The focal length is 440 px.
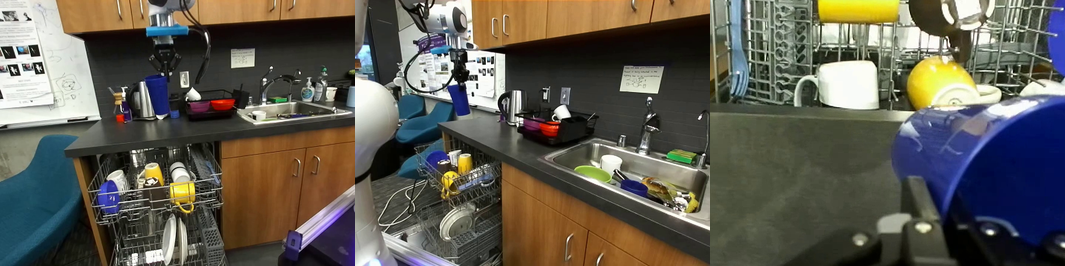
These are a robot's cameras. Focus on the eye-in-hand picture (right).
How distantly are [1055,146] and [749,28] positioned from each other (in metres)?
0.426

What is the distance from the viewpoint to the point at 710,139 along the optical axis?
0.408 meters

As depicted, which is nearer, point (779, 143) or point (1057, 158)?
point (1057, 158)

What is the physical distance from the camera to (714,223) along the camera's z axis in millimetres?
434

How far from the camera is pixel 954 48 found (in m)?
0.577

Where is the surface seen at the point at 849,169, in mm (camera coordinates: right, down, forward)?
(-37, 35, 428)

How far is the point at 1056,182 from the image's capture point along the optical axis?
8.55 inches

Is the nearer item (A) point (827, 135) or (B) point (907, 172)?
(B) point (907, 172)

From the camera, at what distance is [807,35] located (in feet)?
1.963

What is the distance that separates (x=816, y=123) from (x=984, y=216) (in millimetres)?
215

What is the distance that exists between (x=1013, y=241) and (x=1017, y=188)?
11.5cm

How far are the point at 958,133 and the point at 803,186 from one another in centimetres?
28.5

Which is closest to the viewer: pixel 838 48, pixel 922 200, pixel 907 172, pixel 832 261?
pixel 832 261

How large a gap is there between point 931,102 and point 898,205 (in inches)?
6.07

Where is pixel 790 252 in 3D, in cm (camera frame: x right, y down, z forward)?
(-10.3, 12.5, 45.1)

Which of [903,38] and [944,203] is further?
[903,38]

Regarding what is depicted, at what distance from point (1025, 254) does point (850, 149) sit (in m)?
0.313

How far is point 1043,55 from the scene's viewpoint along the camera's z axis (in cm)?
66.7

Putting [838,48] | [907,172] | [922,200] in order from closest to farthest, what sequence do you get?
[922,200]
[907,172]
[838,48]

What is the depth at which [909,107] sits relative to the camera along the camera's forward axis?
0.620 m

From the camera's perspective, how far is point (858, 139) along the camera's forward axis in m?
0.419

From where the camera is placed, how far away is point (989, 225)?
129 millimetres

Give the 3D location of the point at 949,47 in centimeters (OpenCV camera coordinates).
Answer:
(7.9, -10.9, 58.7)
